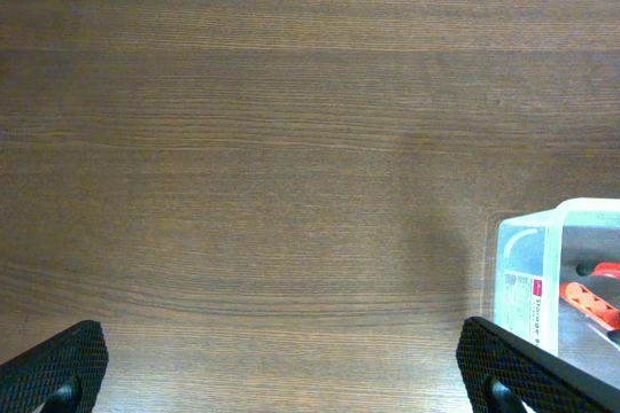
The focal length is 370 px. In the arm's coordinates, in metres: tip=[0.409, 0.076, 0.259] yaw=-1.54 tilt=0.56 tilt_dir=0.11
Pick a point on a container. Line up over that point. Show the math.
Container: pixel (555, 242)
Spot straight below the gripper: (299, 270)
Offset right in the image ≈ 0.180 m
Offset up in the image ≈ 0.026 m
Image right, in the arm's axes = (cos(yaw), sin(yaw)) = (cos(-1.54), sin(-1.54)) = (0.031, -1.000)
Image up, in the arm's axes = (-sin(yaw), cos(yaw)) = (1.000, 0.031)
Move = offset right × image right + offset up × image up = 0.180 × (0.031, -1.000) + 0.026 × (1.000, 0.031) = (0.032, -0.179) m
Target = tip + move = (0.409, 0.076) + (0.032, -0.179) = (0.441, -0.103) m
Length of the move = √(0.032² + (-0.179)²) = 0.182 m
Lined up before the move (within 0.02 m)? 0.182 ≥ 0.02, so no
